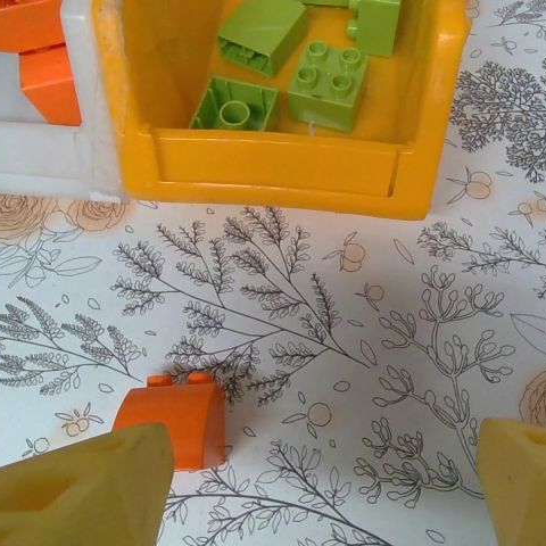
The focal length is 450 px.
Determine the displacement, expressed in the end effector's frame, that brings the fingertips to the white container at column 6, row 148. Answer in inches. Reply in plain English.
Move 4.8 inches left, 1.7 inches up and 4.2 inches forward.
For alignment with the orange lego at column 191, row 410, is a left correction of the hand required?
Yes
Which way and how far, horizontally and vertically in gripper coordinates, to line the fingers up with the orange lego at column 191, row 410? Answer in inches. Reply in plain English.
To center the orange lego at column 191, row 410 on the tool axis, the gripper moves 1.7 inches left and 1.3 inches down.
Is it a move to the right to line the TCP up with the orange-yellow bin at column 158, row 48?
No
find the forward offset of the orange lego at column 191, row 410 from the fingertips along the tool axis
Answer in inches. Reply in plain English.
That'd be 1.8 inches.
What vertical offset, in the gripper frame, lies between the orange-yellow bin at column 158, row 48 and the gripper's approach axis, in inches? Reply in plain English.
Just 3.1 inches up.
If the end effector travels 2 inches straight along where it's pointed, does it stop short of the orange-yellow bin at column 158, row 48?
Yes
